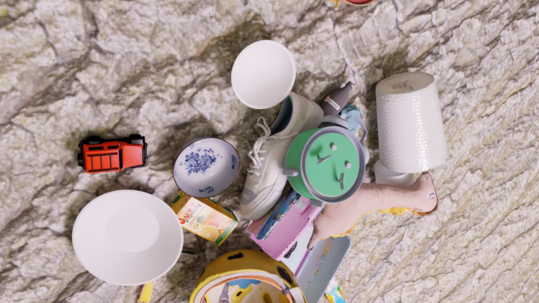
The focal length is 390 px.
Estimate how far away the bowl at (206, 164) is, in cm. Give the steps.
Edges: (173, 167), (239, 167)
Physical span ≈ 11.3 cm
Span in the image = 239 - 173 = 66 px
Depth = focal length · physical span / span in the image = 390 · 11.3 / 66 = 66.8 cm
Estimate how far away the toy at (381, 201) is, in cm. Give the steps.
Edges: (312, 223), (435, 187)
Physical span ≈ 26.1 cm
Span in the image = √((435 - 312)² + (223 - 187)²) = 128 px
Depth = focal length · physical span / span in the image = 390 · 26.1 / 128 = 79.5 cm
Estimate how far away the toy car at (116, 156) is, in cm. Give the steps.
Edges: (77, 155), (147, 152)
Physical span ≈ 10.6 cm
Span in the image = √((147 - 77)² + (155 - 152)²) = 70 px
Depth = focal length · physical span / span in the image = 390 · 10.6 / 70 = 59.1 cm
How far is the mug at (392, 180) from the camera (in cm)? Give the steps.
Edges: (379, 159), (380, 211)
Physical span ≈ 11.4 cm
Span in the image = √((380 - 379)² + (211 - 159)²) = 52 px
Depth = focal length · physical span / span in the image = 390 · 11.4 / 52 = 85.5 cm
